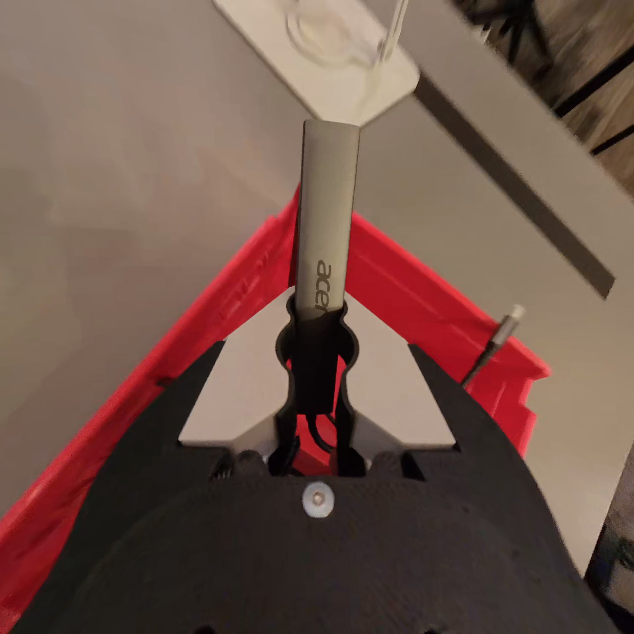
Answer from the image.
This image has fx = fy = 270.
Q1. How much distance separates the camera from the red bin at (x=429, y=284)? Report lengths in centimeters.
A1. Around 17.8cm

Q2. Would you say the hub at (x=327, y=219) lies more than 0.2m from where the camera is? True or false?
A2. False

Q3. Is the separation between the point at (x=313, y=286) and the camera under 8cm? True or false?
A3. False

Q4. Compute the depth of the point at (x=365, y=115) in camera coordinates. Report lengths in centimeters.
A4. Around 31.2cm

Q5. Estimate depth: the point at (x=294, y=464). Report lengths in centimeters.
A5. Around 22.4cm

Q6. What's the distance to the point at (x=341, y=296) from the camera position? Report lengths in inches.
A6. Around 4.5in

